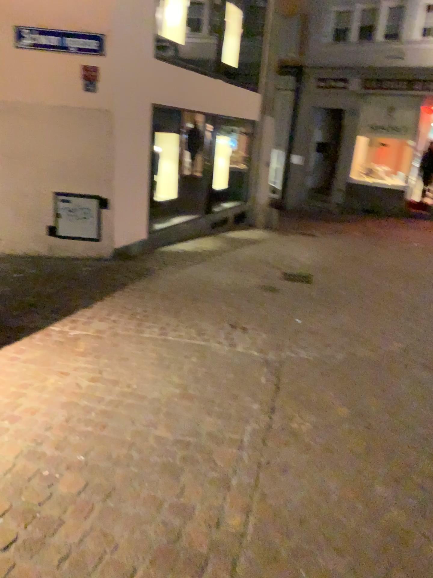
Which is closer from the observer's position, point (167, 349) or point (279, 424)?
point (279, 424)

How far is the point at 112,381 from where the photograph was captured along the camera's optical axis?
281 cm

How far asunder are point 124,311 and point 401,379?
7.38ft

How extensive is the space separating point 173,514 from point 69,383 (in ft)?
3.94

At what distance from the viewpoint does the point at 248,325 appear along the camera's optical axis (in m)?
4.07

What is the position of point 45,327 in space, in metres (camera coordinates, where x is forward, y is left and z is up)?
(3.61, 1.29, -0.34)

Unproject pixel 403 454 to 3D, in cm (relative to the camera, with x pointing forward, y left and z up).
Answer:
(229, -90, -82)

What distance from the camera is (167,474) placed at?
2020 mm

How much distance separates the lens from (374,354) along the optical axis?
3590mm

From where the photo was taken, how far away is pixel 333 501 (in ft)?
6.35

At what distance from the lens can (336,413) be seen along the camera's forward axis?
105 inches

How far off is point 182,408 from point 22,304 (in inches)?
84.1

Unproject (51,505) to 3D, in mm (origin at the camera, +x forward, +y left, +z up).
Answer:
(1771, 607, -825)

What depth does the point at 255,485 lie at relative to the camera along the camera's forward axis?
6.62 ft

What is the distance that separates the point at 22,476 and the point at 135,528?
544 mm

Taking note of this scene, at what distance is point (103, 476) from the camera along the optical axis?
1963 mm

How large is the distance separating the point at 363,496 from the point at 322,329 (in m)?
2.20

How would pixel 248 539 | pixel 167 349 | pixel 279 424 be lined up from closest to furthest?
pixel 248 539 < pixel 279 424 < pixel 167 349

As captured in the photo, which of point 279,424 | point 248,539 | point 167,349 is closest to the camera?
point 248,539

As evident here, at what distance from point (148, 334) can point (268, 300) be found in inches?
63.5

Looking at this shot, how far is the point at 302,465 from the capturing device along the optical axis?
7.15 feet
